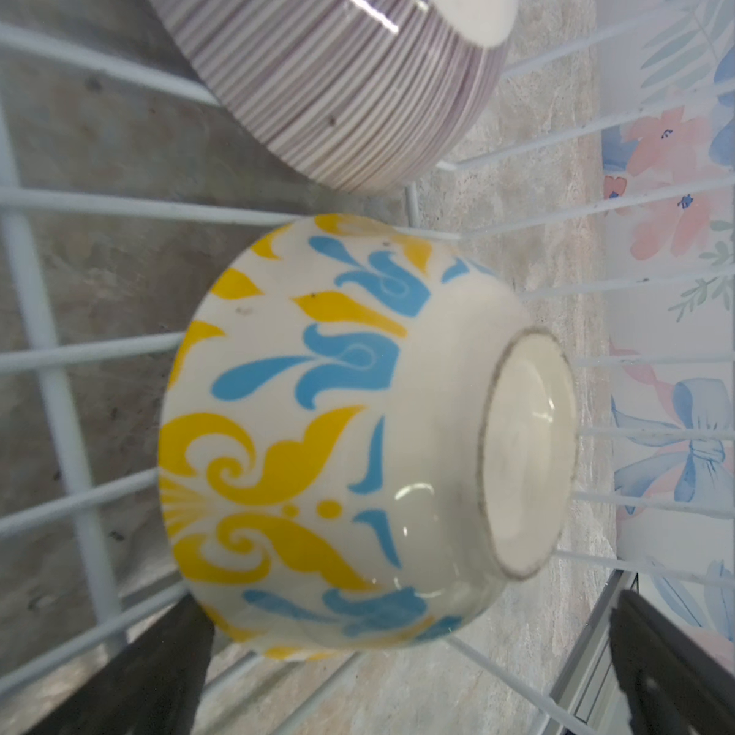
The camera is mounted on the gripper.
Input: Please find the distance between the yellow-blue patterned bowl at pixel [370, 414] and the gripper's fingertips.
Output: About 4.9 centimetres
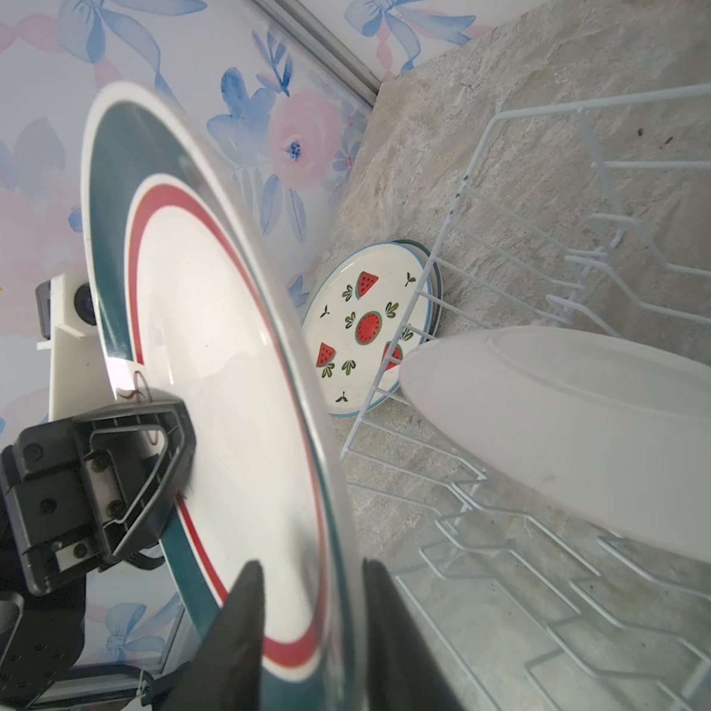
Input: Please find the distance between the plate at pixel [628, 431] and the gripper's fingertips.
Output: About 12.9 centimetres
